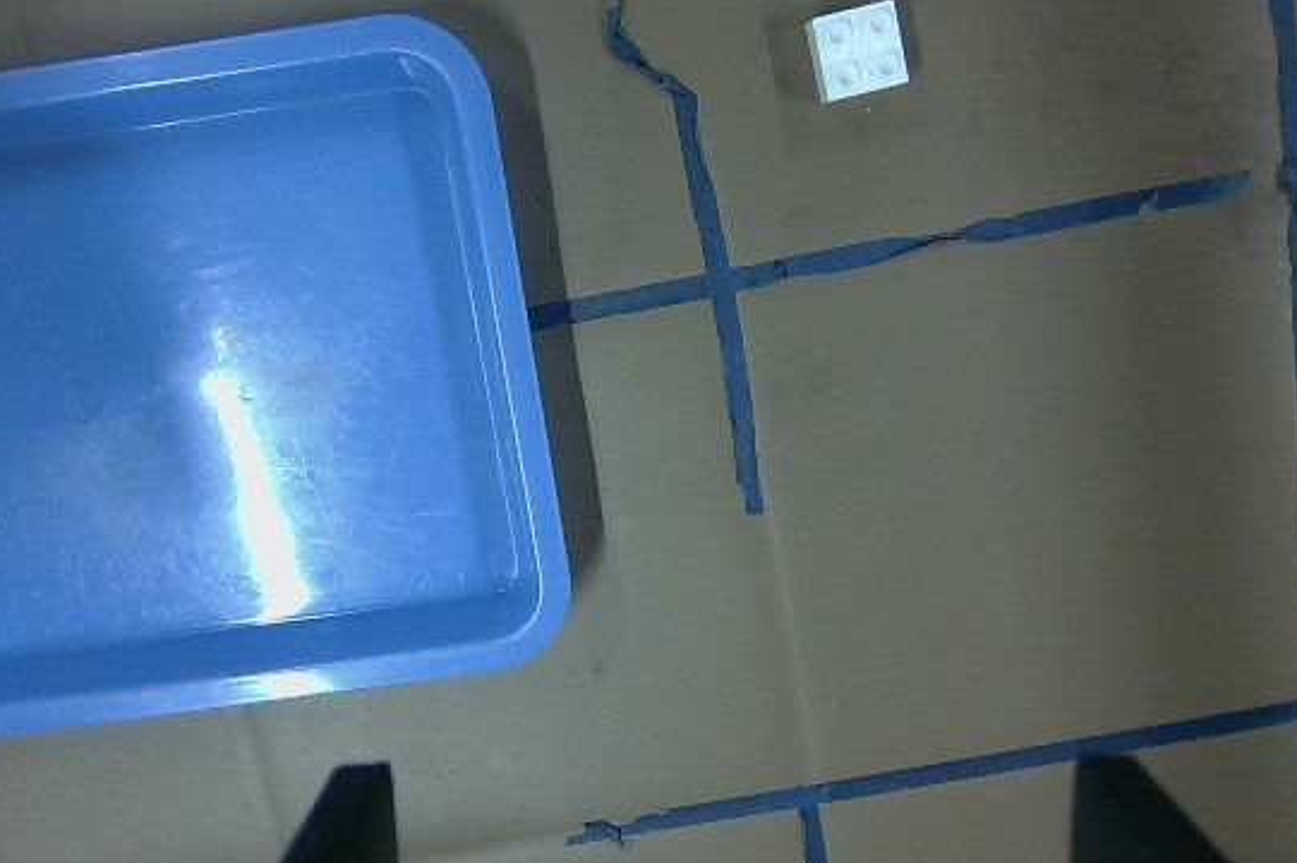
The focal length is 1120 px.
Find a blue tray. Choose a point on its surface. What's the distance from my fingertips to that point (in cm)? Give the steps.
Where the fingertips would meet: pixel (727, 782), depth ≈ 16.0 cm
Blue tray: pixel (212, 451), depth ≈ 47.7 cm
Forward = object depth - fingertip depth = 47.7 - 16.0 = 31.7 cm
Right of the fingertips ≈ -19.7 cm
Down from the fingertips ≈ -2.7 cm
Straight-line distance = √(forward² + right² + down²) = √(31.7² + (-19.7)² + (-2.7)²) = 37.4 cm
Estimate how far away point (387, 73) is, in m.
0.432
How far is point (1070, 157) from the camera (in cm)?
45.3
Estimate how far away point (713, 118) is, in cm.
45.1
